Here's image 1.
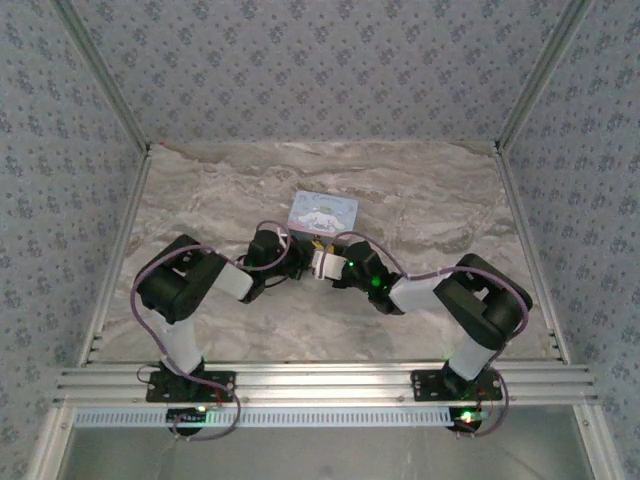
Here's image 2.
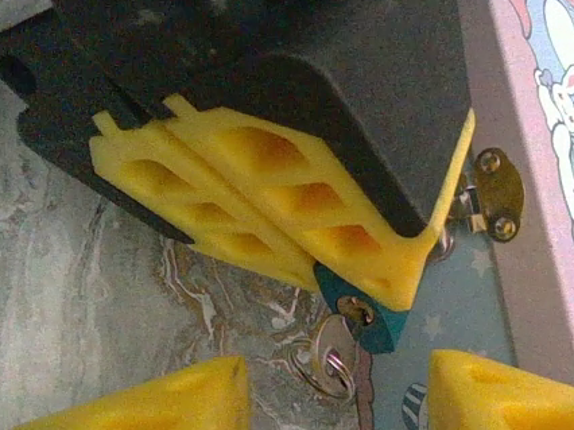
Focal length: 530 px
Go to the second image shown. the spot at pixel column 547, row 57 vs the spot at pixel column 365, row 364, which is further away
The spot at pixel column 365, row 364
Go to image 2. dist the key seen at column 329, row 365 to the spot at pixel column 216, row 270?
Approximately 4.5cm
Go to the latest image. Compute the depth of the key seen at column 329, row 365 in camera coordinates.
Approximately 15.8cm
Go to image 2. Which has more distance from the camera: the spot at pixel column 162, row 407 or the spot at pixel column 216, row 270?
The spot at pixel column 216, row 270
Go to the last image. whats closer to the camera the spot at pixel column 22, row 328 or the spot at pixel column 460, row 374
The spot at pixel column 460, row 374
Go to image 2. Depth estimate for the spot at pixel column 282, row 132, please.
Approximately 6.3cm
